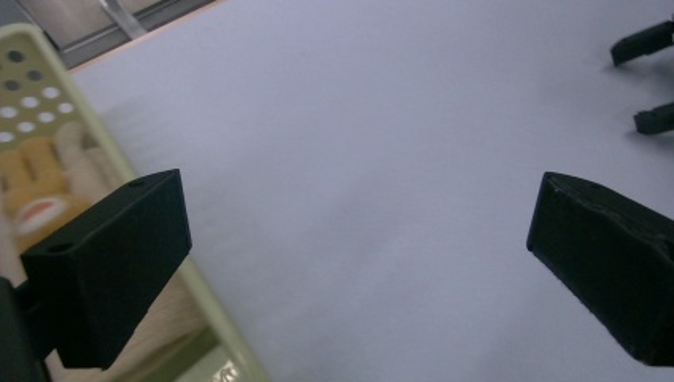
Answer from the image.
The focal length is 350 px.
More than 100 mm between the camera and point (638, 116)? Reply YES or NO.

YES.

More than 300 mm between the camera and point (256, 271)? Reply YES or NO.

NO.

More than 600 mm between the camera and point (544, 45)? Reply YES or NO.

NO.

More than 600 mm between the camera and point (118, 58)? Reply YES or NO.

NO.

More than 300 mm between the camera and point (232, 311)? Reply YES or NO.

NO.

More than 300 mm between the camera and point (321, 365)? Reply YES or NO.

NO.

